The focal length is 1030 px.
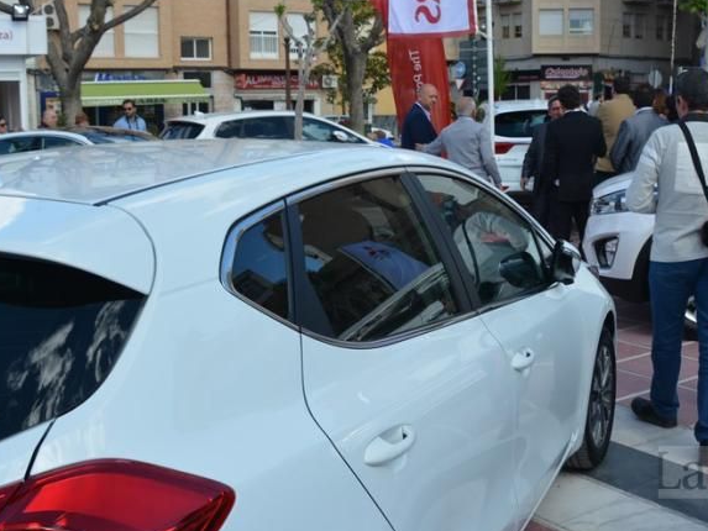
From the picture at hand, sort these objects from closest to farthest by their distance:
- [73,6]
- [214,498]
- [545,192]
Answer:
1. [214,498]
2. [545,192]
3. [73,6]

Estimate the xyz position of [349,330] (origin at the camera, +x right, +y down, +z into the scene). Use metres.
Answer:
(-0.01, 0.16, 2.56)

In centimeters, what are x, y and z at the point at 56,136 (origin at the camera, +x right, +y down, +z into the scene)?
(-408, -178, 1435)

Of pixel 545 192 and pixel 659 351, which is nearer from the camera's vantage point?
pixel 659 351

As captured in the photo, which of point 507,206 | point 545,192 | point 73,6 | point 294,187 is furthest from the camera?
point 73,6

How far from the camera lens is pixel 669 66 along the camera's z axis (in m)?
56.3

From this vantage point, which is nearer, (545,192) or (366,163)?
(366,163)

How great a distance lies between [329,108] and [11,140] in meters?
36.4

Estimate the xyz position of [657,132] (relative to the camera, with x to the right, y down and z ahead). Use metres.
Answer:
(1.51, -0.66, 5.04)

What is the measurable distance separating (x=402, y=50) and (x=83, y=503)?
10.4 m

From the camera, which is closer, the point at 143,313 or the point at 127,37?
the point at 143,313

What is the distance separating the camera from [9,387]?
1.90 metres

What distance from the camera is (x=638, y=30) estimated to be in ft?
180

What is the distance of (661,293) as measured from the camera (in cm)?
512

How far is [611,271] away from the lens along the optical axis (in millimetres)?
7534

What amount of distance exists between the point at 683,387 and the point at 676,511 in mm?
1974

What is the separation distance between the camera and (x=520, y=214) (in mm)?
4193

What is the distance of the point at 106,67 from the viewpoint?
41.8 m

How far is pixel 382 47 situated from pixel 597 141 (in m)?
39.4

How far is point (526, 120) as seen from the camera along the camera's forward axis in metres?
16.4

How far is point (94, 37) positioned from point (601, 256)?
1789 centimetres

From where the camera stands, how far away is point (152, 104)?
1697 inches

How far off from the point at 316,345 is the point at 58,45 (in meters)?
38.7
